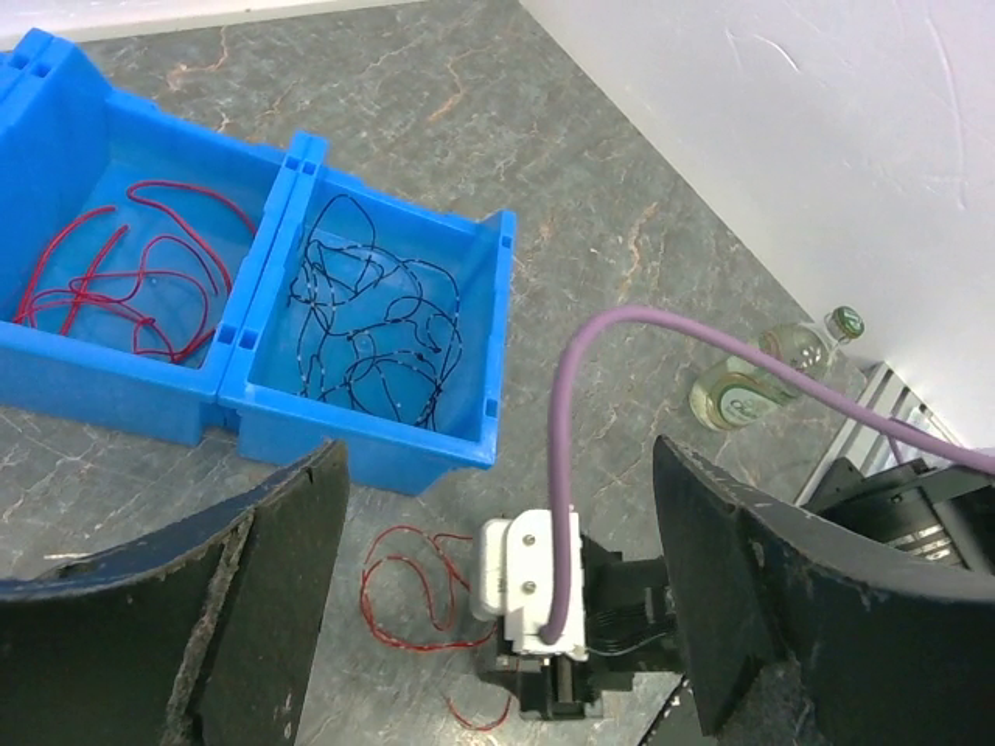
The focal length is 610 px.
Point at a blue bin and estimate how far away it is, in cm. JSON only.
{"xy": [406, 280], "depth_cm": 51.6}
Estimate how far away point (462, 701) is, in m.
0.39
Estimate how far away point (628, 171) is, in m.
0.74
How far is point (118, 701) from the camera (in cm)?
6.2
